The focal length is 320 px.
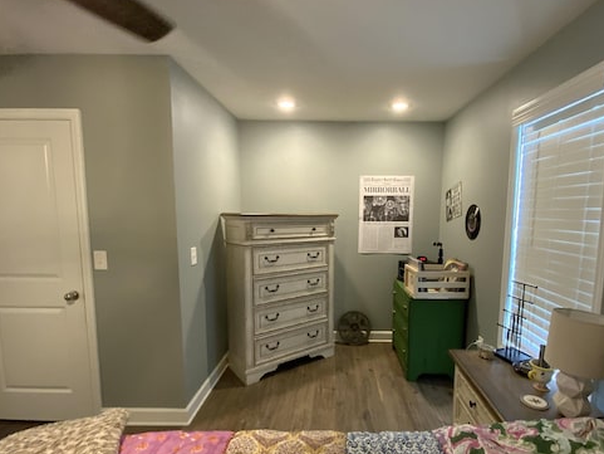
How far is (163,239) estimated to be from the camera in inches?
87.7

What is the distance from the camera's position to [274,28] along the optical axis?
5.83 feet

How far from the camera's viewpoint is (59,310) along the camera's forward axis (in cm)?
231

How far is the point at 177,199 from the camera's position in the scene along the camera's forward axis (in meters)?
2.24

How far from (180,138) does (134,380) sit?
1.68m

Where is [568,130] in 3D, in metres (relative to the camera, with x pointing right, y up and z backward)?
(1.38, 0.49, -1.54)

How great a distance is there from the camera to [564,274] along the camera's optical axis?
59.6 inches

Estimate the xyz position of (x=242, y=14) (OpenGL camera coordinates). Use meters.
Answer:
(-0.27, 1.02, -1.67)

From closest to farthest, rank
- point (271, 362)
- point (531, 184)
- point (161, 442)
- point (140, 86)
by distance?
1. point (161, 442)
2. point (531, 184)
3. point (140, 86)
4. point (271, 362)

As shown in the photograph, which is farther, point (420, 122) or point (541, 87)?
point (420, 122)

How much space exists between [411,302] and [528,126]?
1556 millimetres

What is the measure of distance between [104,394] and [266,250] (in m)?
1.51

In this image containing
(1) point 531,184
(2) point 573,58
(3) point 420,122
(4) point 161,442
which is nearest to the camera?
(4) point 161,442

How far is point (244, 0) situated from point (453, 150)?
236cm

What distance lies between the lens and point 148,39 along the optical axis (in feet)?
4.65

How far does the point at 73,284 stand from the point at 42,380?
0.73 metres

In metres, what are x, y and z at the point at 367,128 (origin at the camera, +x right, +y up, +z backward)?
(0.73, 1.04, -3.49)

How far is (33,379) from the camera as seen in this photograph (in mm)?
2374

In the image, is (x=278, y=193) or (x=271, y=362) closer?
(x=271, y=362)

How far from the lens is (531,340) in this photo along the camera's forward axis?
5.77ft

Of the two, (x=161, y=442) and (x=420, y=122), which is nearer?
(x=161, y=442)

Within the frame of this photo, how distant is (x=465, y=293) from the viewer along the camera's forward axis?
2582 millimetres

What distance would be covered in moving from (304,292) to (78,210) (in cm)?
180
